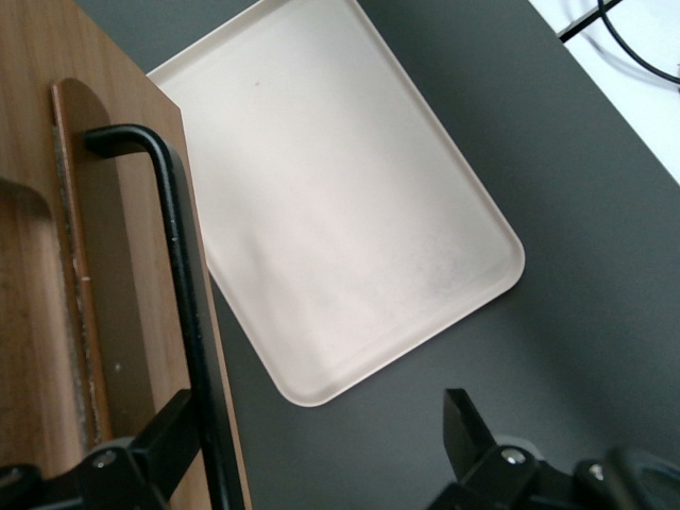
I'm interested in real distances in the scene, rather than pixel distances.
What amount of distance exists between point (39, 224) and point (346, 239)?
29.2cm

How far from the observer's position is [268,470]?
1.320 feet

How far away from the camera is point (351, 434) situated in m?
0.399

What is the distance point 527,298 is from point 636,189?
0.491 ft

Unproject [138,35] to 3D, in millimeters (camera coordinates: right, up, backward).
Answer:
(-226, 241, -444)

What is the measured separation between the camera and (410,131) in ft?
1.355

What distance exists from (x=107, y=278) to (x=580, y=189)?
409 millimetres

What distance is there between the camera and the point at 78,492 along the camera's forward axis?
89mm

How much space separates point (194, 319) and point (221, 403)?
0.030 m

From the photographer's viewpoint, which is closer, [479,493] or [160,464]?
[479,493]

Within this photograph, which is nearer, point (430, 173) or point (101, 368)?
point (101, 368)

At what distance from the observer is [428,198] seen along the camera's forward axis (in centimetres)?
40.7

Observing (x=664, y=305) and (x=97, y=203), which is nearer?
(x=97, y=203)

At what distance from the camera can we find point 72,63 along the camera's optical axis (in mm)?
165

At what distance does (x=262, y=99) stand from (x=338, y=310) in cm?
23.3

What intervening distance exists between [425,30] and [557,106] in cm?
15.4

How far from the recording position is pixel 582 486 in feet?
0.290

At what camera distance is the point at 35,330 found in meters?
0.137

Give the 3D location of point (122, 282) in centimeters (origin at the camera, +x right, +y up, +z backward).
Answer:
(-8.9, -1.1, -16.3)

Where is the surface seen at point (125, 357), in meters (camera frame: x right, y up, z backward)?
(-0.083, -0.039, -0.155)

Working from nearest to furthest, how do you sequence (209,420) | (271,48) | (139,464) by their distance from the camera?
(139,464) → (209,420) → (271,48)

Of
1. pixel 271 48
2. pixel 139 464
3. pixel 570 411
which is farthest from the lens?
pixel 271 48

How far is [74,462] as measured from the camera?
13.5 centimetres
